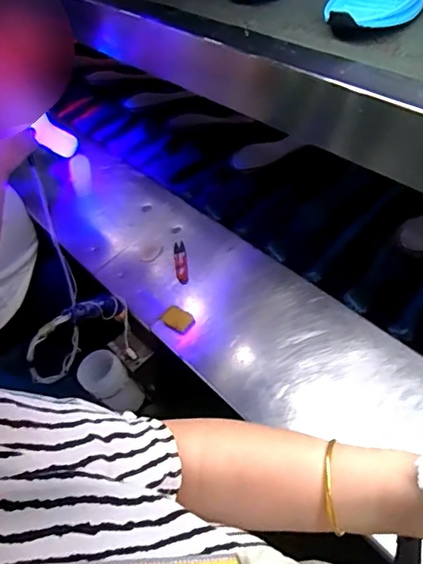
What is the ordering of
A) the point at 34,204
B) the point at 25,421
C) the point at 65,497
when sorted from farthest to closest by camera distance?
the point at 34,204
the point at 25,421
the point at 65,497

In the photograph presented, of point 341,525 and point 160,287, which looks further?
point 160,287

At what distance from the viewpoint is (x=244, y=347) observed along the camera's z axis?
82.2 centimetres

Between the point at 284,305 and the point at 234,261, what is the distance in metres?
0.154

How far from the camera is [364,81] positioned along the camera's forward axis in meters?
0.447

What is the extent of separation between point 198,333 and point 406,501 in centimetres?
56.9

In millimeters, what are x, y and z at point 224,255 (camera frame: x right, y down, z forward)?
(30, -55, 959)

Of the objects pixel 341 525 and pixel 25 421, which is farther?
pixel 341 525

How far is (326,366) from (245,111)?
0.725 m

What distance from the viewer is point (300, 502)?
344 millimetres

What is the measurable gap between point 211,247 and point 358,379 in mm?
395

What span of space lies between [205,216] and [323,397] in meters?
0.464

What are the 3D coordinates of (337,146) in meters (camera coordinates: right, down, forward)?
(0.275, -0.292, 1.013)

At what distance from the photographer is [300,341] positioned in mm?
788

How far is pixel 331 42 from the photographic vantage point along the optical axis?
1.665ft

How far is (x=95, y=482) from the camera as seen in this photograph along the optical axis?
252mm

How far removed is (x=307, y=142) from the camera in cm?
102.7

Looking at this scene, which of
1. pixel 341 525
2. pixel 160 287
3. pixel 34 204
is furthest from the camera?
pixel 34 204

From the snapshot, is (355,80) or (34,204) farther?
(34,204)

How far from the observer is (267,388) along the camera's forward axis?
0.764 metres

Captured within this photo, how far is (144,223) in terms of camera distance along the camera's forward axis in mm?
1088

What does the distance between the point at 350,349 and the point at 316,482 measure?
434 millimetres

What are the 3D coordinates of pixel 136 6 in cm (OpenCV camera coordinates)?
(-10.5, -39.6, 68.8)
